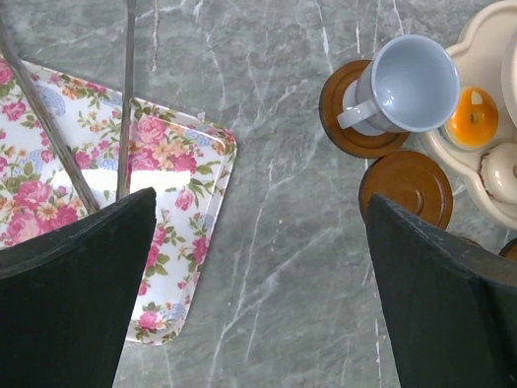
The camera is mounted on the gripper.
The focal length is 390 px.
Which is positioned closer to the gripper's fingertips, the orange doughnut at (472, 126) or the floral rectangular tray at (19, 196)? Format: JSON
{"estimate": "floral rectangular tray"}
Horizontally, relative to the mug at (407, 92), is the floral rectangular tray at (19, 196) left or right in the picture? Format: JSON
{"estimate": "left"}
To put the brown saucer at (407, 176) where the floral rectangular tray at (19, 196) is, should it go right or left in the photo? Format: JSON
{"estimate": "left"}
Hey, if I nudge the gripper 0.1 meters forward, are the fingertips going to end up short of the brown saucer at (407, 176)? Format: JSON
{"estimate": true}
